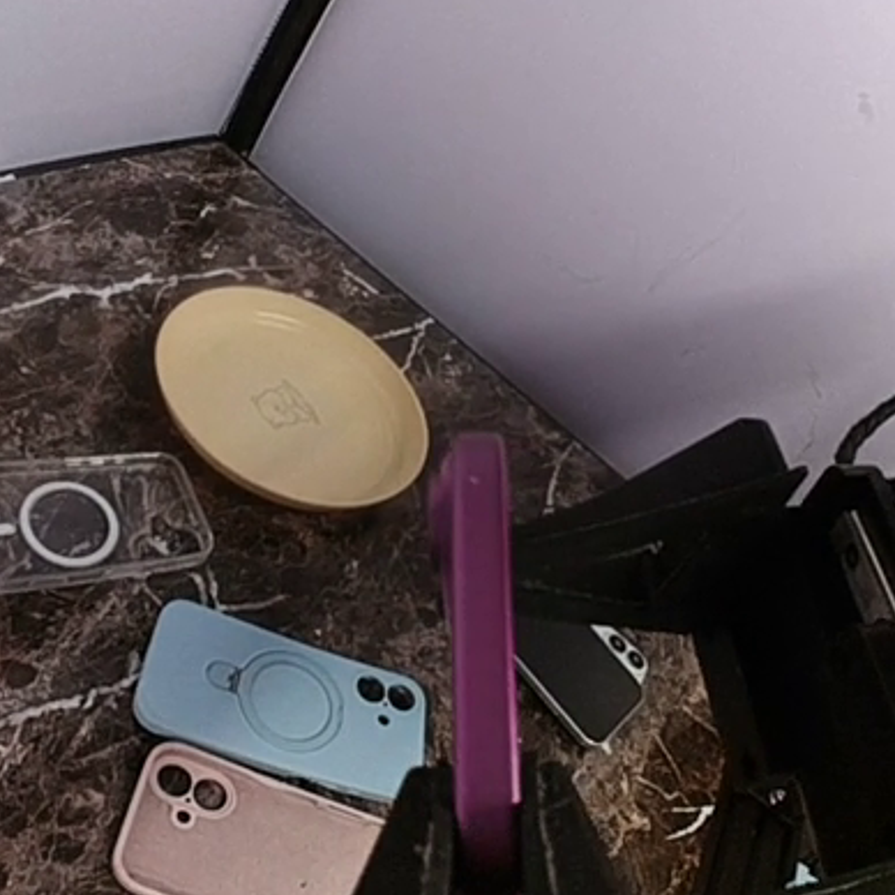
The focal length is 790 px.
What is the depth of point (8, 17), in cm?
46.8
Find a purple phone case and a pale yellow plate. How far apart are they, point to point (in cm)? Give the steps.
Purple phone case: pixel (471, 490), depth ≈ 10.6 cm
Pale yellow plate: pixel (282, 395), depth ≈ 54.2 cm
Difference in the image plane ≈ 13.1 cm
Depth difference = 54.2 − 10.6 = 43.6 cm
Total distance = √(difference in the image plane² + depth difference²) = √(13.1² + 43.6²) = 45.5 cm
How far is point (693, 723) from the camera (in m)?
0.523
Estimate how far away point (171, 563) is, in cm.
39.6
